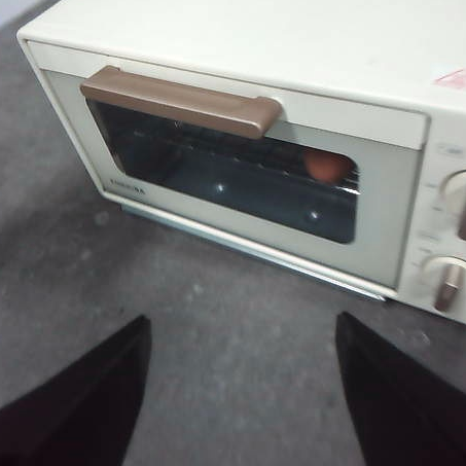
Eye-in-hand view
1. Left or right: which way must the jaws travel to line up with the egg?
right
2. how far r the fingers from the handle at [245, 116]
In centimeters, please. Leave out the unit.
15.8
3. How much further along its pointing direction must the tool tip go to reach the level of the egg? In centimeters, please. Leave out the unit.
21.3
